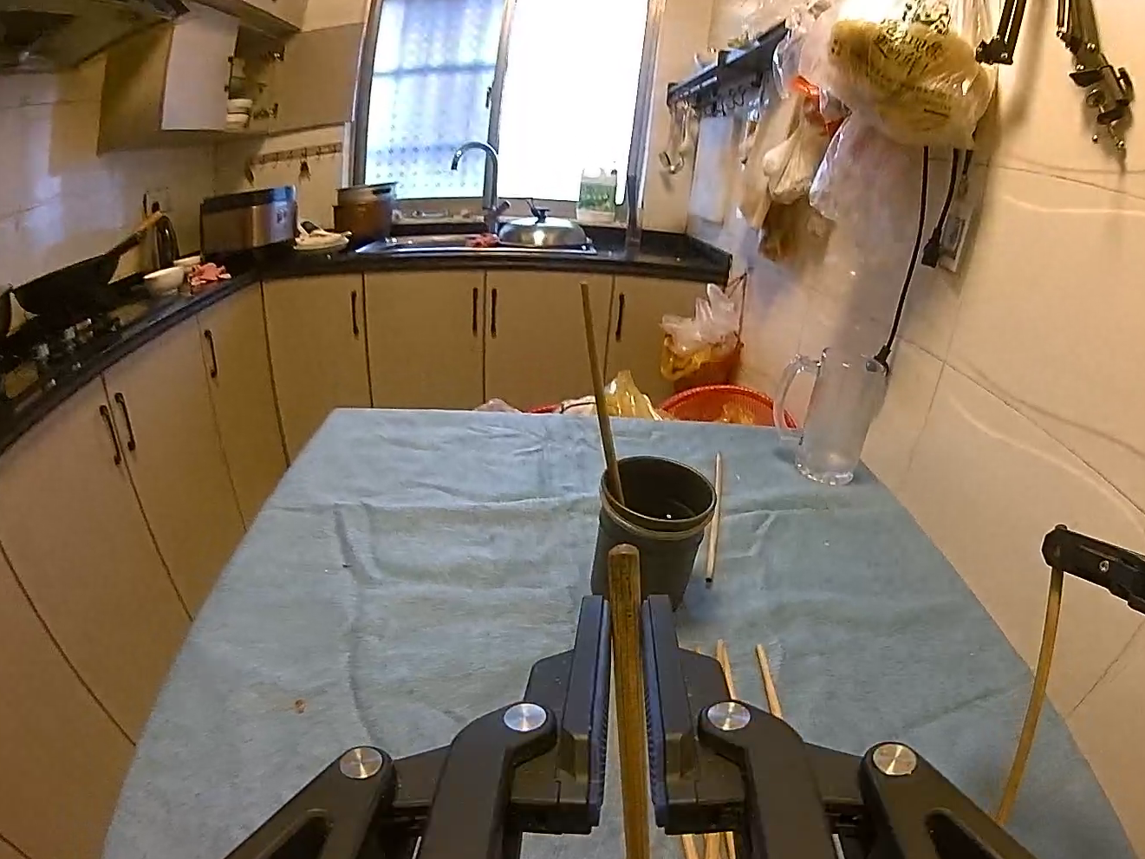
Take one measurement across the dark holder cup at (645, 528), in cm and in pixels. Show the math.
True size ≈ 7.1 cm
Edge pixels: (599, 520), (701, 539)
Apparent size = √((701 − 599)² + (539 − 520)²) = 104 px
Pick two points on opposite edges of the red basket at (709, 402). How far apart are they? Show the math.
True size ≈ 22.2 cm
Edge pixels: (667, 400), (773, 407)
Apparent size = √((773 − 667)² + (407 − 400)²) = 106 px
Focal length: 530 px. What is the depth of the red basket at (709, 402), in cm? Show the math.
Distance = focal length × true size / apparent size = 530 × 22.2 / 106 = 111.0 cm
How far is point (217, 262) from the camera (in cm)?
117.8
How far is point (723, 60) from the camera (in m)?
1.095
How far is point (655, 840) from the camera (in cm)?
24.3
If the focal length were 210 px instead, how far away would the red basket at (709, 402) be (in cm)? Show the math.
Distance = focal length × true size / apparent size = 210 × 22.2 / 106 = 44.0 cm
